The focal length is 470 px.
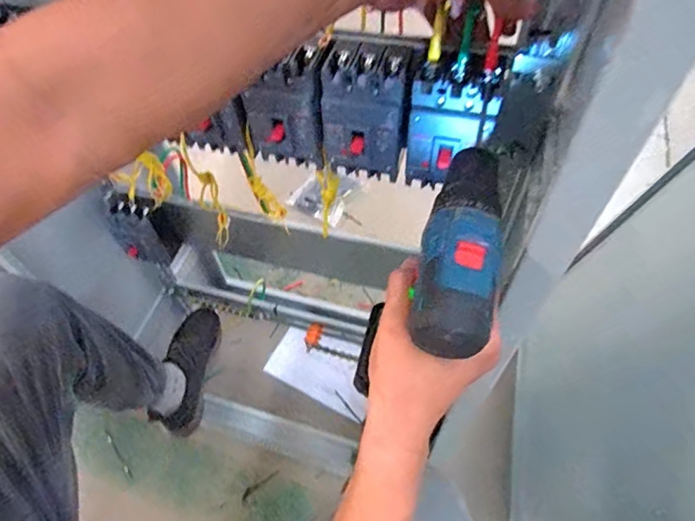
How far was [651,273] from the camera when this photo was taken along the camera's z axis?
2.982 feet

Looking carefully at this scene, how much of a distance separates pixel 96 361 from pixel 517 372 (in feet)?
3.054

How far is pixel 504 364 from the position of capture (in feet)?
3.900

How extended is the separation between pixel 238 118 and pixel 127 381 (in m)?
0.475

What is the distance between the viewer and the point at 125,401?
75.8 cm

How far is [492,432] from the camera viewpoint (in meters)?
1.165

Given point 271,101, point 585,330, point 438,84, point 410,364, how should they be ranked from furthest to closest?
1. point 585,330
2. point 271,101
3. point 438,84
4. point 410,364

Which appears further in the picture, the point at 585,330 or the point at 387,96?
the point at 585,330

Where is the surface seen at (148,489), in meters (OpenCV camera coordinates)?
(-0.493, 0.566, 1.155)

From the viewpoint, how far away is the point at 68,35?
0.233 m

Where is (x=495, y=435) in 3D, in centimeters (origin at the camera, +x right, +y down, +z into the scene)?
(35.4, 41.9, 115.8)

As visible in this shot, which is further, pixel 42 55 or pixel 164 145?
pixel 164 145

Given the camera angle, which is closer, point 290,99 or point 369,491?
point 369,491

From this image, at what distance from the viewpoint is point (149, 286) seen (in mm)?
1036

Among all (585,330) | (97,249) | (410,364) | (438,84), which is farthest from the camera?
(585,330)

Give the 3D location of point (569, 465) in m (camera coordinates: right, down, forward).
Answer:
(0.451, 0.416, 0.988)

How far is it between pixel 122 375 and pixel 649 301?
3.094 feet

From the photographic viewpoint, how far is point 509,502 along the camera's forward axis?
41.59 inches

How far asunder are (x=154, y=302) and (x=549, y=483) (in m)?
0.938

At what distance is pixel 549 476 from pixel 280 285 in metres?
0.820

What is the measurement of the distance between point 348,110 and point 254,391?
3.150 ft

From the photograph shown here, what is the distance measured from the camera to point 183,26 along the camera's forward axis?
0.265 meters

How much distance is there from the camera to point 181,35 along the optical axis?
0.265 m
